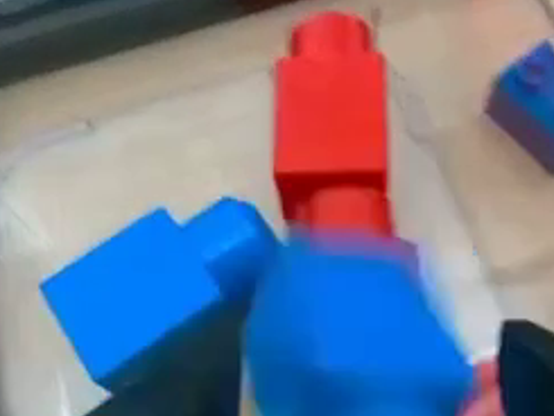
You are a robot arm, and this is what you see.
Q: Report the depth value at the spot at pixel 111,267.
A: about 0.189 m
Q: Of the two, the spot at pixel 249,222 and the spot at pixel 157,53, which one is farther back?
A: the spot at pixel 157,53
Q: Which of the spot at pixel 123,80 and the spot at pixel 478,272 is at the greater distance from the camera?
A: the spot at pixel 123,80
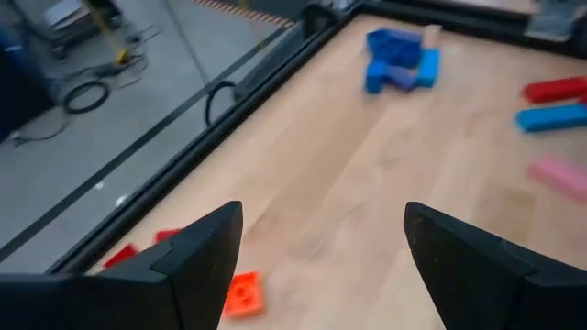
Q: Report the depth value at the spot at pixel 292,274.
A: about 0.280 m
Q: Of the two, the spot at pixel 266,77 and the spot at pixel 110,154, which one is farther back?
A: the spot at pixel 110,154
Q: Which of the spot at pixel 478,245 and the spot at pixel 266,34 is at the greater distance from the camera?
A: the spot at pixel 266,34
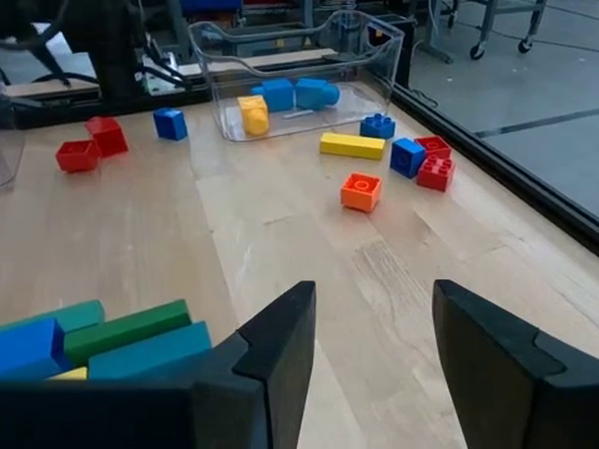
Q: Report the depth value at the spot at pixel 456,423.
A: about 0.227 m
Q: Of the two, the spot at pixel 594,144 and the spot at pixel 164,213, which one is farther back?
A: the spot at pixel 594,144
Q: Which of the spot at pixel 312,243 and the spot at pixel 156,306 is at the greater distance from the camera?
A: the spot at pixel 312,243
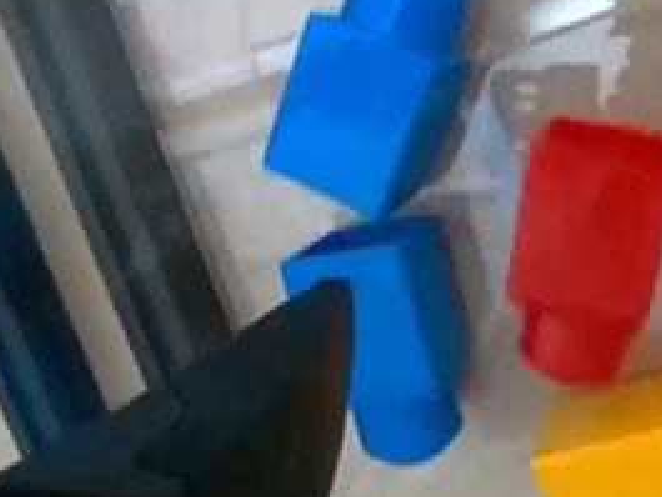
Q: Report the depth value at the spot at pixel 301,228.
A: about 0.234 m
Q: Of the two, the spot at pixel 475,453 and the spot at pixel 208,390, which one is farther back?
A: the spot at pixel 475,453
Q: Which of the spot at pixel 418,413 and the spot at pixel 428,480 is at the greater distance from the camera?
A: the spot at pixel 428,480
